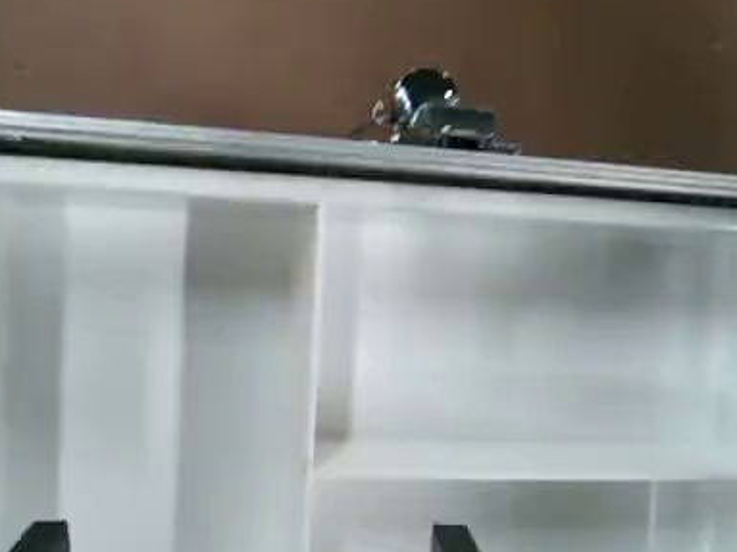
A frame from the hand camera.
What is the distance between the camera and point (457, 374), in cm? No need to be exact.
22cm
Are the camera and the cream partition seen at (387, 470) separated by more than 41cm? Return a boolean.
false
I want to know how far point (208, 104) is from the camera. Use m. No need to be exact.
0.28m
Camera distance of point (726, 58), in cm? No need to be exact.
34cm
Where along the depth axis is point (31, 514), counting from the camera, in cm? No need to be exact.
18cm
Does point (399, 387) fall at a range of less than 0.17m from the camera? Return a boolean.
false
